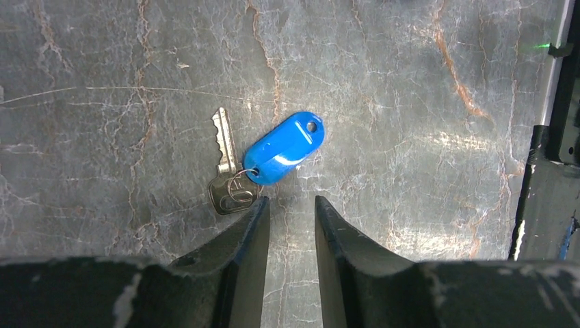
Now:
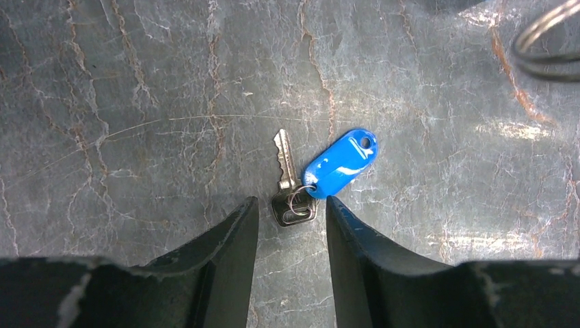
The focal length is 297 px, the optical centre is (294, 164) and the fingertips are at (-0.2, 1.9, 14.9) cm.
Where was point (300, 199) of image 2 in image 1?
[241, 184]
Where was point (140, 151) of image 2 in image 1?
[47, 123]
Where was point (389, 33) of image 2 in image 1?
[337, 16]
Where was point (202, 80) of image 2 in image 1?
[129, 47]
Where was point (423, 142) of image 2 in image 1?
[371, 130]
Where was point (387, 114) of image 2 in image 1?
[334, 99]
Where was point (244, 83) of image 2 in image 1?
[179, 53]
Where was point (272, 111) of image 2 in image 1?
[211, 87]
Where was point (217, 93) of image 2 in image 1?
[147, 63]
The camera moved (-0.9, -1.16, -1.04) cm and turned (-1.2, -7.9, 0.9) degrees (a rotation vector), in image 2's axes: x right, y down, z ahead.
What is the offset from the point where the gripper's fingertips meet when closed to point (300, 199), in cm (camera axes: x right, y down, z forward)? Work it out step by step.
Match in image 1: (241, 184)
Lens distortion: small
Without the rotation = (241, 184) rotated by (1.2, 7.9, -0.9) degrees = (283, 178)
Parallax in y = 178 − 199 = -21 px
Pixels from centre = 178 − 164 = 14 px
Depth = (focal length × move down − pixels from centre × move ahead) / parallax = (297 × (-1.16) − 14 × (-1.04)) / (-21) = (-344.52 − (-14.56)) / (-21) = -329.96 / (-21) = 15.7 cm
Right of the camera = (x − centre x) × depth / focal length = (300 − 294) × 15.7 / 297 = 0.3 cm
Down from the camera = (y − centre y) × depth / focal length = (199 − 164) × 15.7 / 297 = 1.9 cm
Offset = (right, down, depth) − fingertips = (0.3, 1.9, 15.7) − (-0.2, 1.9, 14.9) = (0.5, 0.0, 0.8) cm
Between the fingers? maybe
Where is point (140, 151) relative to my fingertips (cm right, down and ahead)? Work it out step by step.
Match in image 1: (47, 123)
Lens distortion: small
Without the rotation = (47, 123) rotated by (1.2, 7.9, -0.9) degrees = (108, 124)
Parallax in x = 108 − 140 = -32 px
Pixels from centre = 108 − 294 = -186 px
Depth = (focal length × move right − pixels from centre × move ahead) / parallax = (297 × (-0.9) − (-186) × (-1.04)) / (-32) = (-267.3 − 193.44) / (-32) = -460.74 / (-32) = 14.4 cm
Right of the camera = (x − centre x) × depth / focal length = (140 − 294) × 14.4 / 297 = -7.5 cm
Down from the camera = (y − centre y) × depth / focal length = (151 − 164) × 14.4 / 297 = -0.6 cm
Offset = (right, down, depth) − fingertips = (-7.5, -0.6, 14.4) − (-0.2, 1.9, 14.9) = (-7.3, -2.5, -0.5) cm
Between the fingers? no
